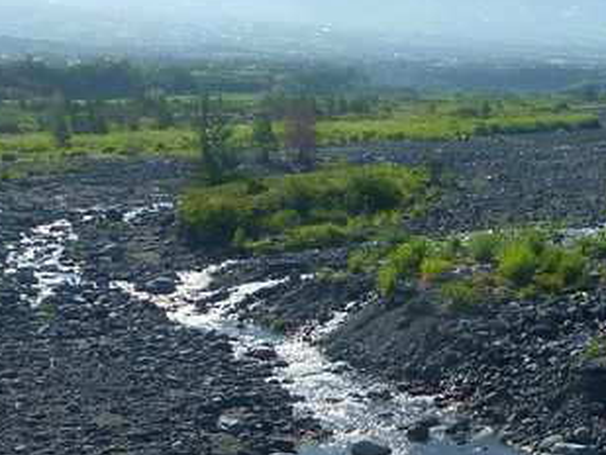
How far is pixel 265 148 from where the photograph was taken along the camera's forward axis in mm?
48697

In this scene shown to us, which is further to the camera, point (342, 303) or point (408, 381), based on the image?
point (342, 303)

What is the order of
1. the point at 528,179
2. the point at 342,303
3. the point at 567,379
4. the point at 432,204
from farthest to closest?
the point at 528,179
the point at 432,204
the point at 342,303
the point at 567,379

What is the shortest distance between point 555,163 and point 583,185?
6.99m

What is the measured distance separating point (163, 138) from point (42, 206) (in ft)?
70.0

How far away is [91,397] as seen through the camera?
17.7m

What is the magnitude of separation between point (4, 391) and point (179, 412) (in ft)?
8.23

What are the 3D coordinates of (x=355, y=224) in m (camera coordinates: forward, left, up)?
(30.42, -1.13, 0.06)

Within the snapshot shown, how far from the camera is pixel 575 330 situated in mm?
18209

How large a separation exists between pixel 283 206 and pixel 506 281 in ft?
39.2

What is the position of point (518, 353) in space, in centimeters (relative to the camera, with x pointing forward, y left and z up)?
(1749, -265, -157)

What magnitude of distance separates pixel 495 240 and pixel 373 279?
2561 millimetres

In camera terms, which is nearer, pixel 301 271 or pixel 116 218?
pixel 301 271

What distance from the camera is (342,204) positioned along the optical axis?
3350cm

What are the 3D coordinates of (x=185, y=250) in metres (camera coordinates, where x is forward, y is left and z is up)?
(29.36, 2.31, -0.45)

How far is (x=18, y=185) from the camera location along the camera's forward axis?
42.0 meters

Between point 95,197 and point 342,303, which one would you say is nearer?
point 342,303

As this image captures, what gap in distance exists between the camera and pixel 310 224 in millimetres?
30741

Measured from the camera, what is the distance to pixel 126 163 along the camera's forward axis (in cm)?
4832

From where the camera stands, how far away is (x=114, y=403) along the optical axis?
1740cm

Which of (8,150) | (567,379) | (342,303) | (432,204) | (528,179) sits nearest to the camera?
(567,379)

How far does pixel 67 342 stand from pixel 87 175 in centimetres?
2433

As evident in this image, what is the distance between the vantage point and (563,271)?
20908mm
